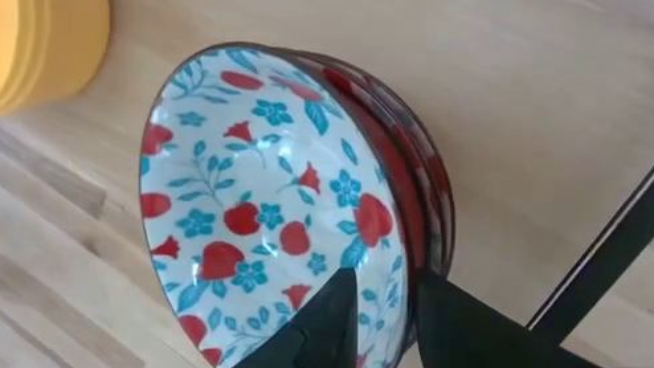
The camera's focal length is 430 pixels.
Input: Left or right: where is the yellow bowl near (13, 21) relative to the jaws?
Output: left
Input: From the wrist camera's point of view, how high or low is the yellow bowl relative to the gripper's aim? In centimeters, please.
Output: up by 6.7 centimeters
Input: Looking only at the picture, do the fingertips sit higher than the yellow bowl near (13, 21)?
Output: no
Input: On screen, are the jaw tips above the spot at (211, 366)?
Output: yes
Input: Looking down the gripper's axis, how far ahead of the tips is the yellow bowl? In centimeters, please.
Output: approximately 9.8 centimeters
